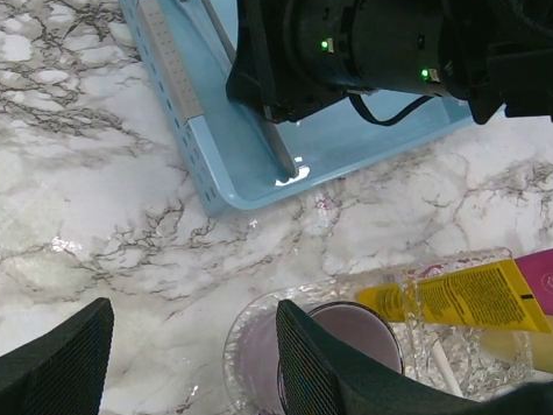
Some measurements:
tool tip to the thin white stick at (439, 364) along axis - 10.0 centimeters
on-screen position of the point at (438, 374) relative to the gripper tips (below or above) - below
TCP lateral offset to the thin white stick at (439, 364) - 20.6 centimeters to the right
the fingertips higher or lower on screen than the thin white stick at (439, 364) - higher
